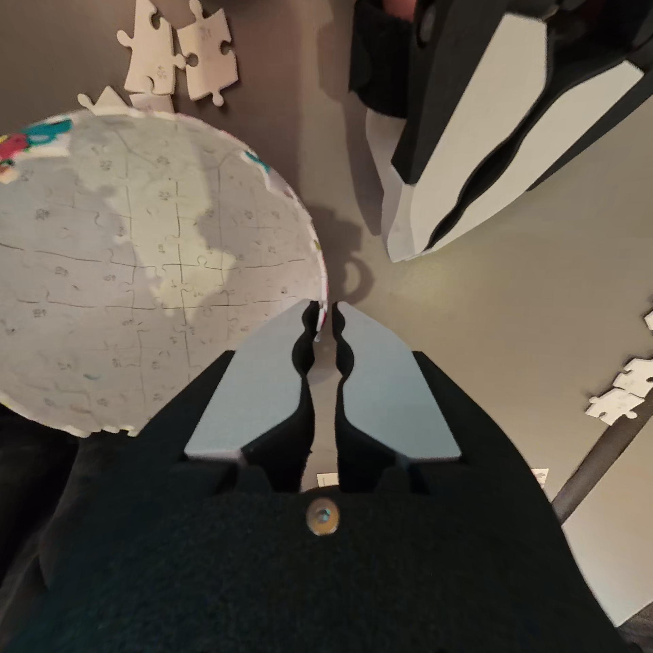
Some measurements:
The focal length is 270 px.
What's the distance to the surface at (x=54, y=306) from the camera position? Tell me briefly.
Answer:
About 12.1 cm.
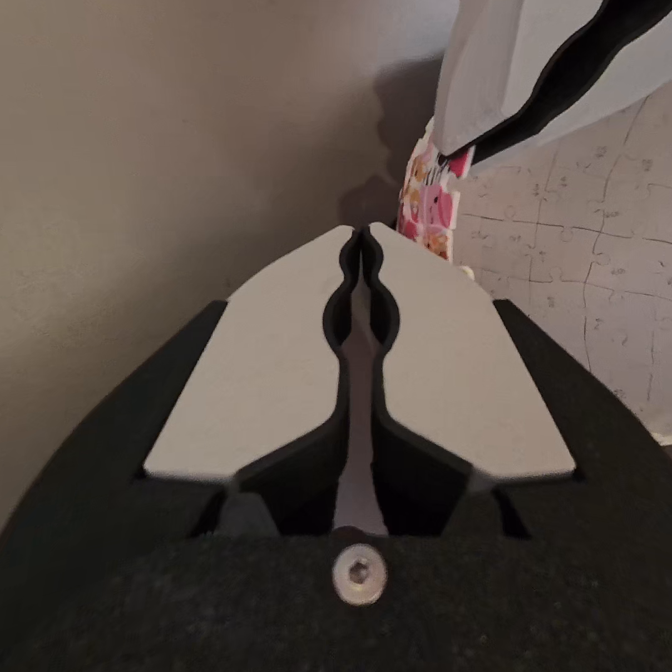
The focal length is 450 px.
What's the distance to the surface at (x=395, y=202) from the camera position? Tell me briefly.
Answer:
About 20.0 cm.
